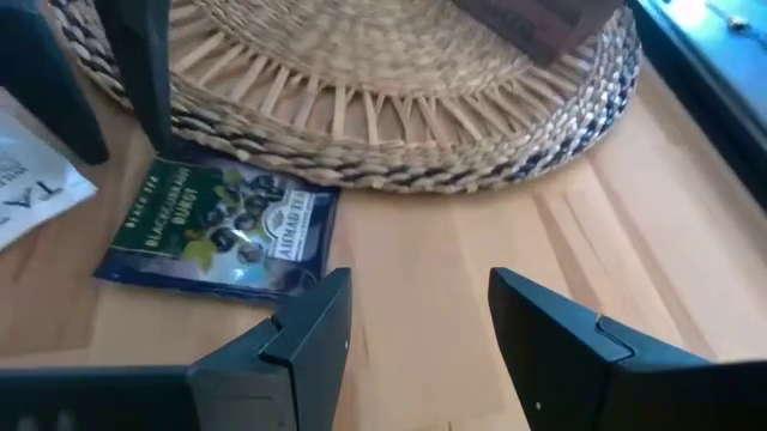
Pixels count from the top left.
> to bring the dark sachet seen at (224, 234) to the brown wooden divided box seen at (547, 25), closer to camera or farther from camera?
farther
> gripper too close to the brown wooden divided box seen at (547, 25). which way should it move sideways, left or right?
left
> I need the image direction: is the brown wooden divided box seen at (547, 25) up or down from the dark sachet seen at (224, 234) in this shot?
up
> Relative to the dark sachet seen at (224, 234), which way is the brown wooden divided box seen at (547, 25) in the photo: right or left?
right
